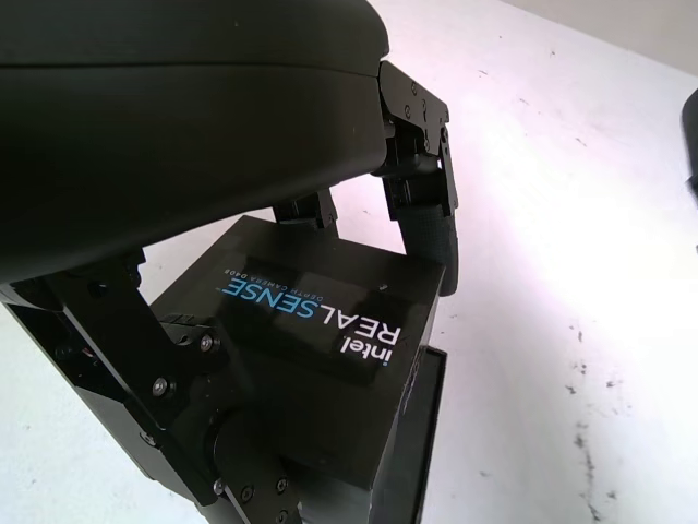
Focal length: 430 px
Q1. Estimate the distance from the camera to the spot at pixel (86, 493). [inches] A rough figure will do. Format: JSON
A1. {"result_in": 7}

Q2. What's the range from the camera to the spot at pixel (526, 433) (inches)? A rough figure will do. Format: JSON
A2. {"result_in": 9}

Q3. Distance between the spot at pixel (86, 493) and the spot at pixel (526, 433) please
[inches] A rough figure will do. Format: JSON
A3. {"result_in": 8}

Q4. What is the depth value of the spot at pixel (22, 440) (inches)? A rough figure will do. Format: JSON
A4. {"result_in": 7}

